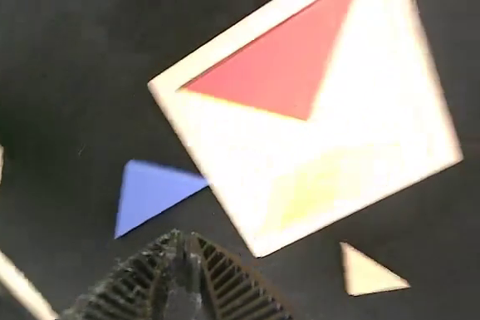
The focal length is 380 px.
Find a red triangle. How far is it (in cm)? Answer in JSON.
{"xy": [281, 61], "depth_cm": 18.9}
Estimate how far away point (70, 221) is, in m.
0.227
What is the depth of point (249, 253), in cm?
23.5
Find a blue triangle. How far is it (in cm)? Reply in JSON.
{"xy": [149, 191], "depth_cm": 22.0}
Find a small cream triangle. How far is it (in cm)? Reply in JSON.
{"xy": [369, 272], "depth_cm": 24.0}
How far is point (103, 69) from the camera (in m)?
0.196
